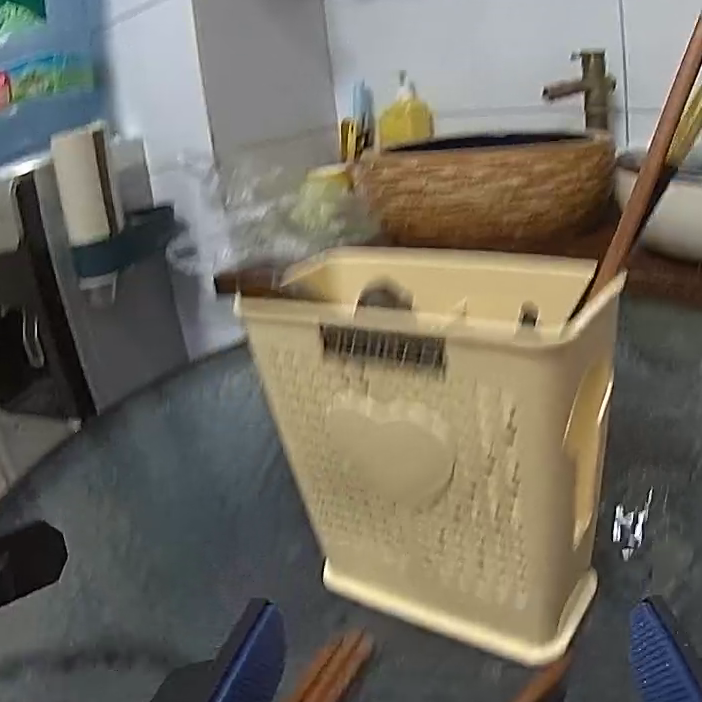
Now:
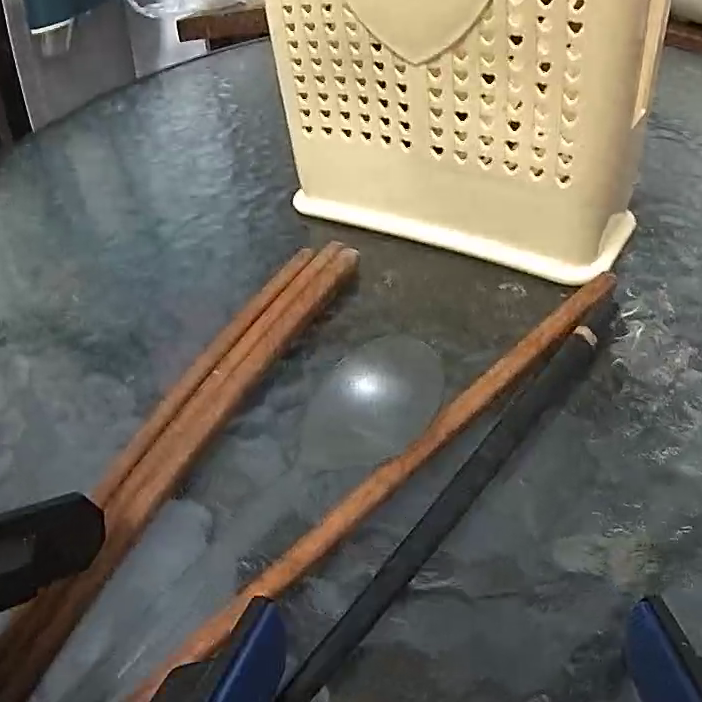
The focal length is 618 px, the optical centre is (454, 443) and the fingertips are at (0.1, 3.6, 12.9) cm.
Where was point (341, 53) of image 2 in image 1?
[344, 484]
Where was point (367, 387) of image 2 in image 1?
out of view
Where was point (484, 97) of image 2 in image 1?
[455, 532]
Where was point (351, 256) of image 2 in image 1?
[370, 642]
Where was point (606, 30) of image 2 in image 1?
[538, 494]
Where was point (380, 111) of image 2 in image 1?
[380, 526]
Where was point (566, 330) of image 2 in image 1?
out of view
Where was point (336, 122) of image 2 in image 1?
[347, 525]
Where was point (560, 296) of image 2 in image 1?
[527, 678]
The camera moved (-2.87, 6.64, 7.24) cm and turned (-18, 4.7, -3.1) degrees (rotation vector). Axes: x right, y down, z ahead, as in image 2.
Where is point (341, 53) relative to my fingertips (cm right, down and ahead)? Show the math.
Match in image 1: (344, 484)
Lens distortion: too large to triangulate
Depth ≈ 17.7 cm
Right of the camera ≈ -3.8 cm
Down from the camera ≈ -13.3 cm
Offset = (right, down, depth) - fingertips = (-3.8, -13.3, 17.7) - (0.1, 3.6, 12.9) = (-3.9, -16.9, 4.8) cm
Between the fingers? no
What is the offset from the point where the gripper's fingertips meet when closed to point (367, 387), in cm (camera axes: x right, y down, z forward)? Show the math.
Match in image 1: out of view, so can't triangulate
Depth ≈ 15.8 cm
Right of the camera = (x - centre x) × depth / focal length = (367 - 454) × 15.8 / 618 = -2.2 cm
Down from the camera = (y - centre y) × depth / focal length = (387 - 443) × 15.8 / 618 = -1.4 cm
Offset = (right, down, depth) - fingertips = (-2.2, -1.4, 15.8) - (0.1, 3.6, 12.9) = (-2.3, -5.0, 2.9) cm
Between the fingers? no
